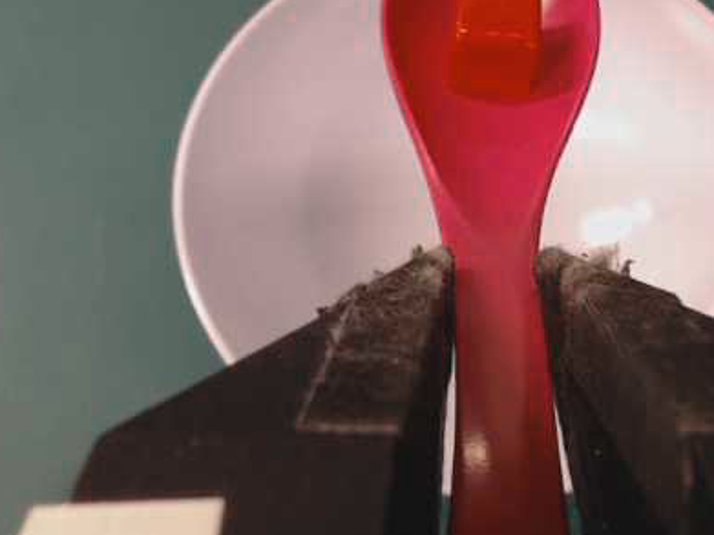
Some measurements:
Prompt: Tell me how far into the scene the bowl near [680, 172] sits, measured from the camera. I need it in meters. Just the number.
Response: 0.319

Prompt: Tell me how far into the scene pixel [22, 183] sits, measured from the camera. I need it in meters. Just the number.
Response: 0.365

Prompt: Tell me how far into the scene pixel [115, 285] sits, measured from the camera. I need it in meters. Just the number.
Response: 0.350

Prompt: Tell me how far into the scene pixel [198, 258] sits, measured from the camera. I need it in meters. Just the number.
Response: 0.282

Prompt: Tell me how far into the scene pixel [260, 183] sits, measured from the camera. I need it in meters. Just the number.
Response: 0.313

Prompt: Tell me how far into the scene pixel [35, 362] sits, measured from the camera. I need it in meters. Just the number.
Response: 0.341

